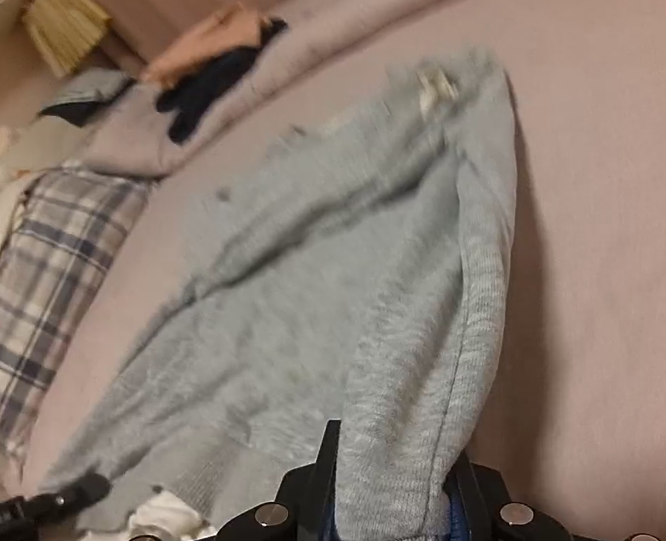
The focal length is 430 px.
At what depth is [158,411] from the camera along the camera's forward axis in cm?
32.7

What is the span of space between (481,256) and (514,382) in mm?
57

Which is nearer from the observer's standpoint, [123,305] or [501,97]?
[501,97]

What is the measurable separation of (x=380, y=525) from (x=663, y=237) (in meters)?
0.168

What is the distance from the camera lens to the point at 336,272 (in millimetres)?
290

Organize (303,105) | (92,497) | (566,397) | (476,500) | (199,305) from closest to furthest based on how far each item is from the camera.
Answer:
(476,500), (566,397), (92,497), (199,305), (303,105)

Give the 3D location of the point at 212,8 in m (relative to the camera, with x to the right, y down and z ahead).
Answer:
(-0.484, -0.998, 1.379)

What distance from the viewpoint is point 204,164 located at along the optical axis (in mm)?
810

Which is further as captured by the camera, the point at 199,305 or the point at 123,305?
the point at 123,305

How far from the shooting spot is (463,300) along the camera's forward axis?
0.456 feet

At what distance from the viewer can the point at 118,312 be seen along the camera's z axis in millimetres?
622

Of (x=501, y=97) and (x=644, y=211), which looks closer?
(x=644, y=211)

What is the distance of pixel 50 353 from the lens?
71.8 cm

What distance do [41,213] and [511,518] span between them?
1079 mm

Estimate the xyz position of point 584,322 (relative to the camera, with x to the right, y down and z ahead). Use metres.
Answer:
(0.102, 0.019, 0.155)

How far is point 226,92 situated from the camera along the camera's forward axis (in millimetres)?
826

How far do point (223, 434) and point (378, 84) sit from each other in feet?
1.368

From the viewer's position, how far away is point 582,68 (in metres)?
0.264

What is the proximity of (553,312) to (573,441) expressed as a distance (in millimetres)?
60

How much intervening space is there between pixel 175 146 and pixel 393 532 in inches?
39.06

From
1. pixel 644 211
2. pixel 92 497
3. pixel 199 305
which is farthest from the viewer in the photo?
pixel 199 305

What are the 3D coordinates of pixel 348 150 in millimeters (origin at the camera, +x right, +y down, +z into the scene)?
(12, -103, 362)

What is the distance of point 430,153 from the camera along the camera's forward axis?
0.926ft
